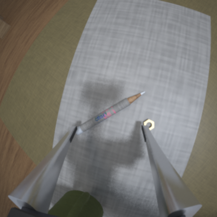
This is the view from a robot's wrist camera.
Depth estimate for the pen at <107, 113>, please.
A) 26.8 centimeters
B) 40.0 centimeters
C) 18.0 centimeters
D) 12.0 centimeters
C
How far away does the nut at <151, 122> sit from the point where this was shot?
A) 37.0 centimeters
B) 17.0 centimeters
B
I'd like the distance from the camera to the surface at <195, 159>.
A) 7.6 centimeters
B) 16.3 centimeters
B
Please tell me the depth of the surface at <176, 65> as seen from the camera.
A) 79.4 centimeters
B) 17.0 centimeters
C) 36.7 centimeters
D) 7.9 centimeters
B
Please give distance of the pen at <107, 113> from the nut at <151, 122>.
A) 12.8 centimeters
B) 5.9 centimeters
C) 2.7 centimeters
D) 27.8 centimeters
B
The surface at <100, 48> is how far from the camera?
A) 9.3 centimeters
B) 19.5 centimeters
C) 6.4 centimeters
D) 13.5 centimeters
B
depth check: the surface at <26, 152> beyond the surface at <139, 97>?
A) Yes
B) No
A
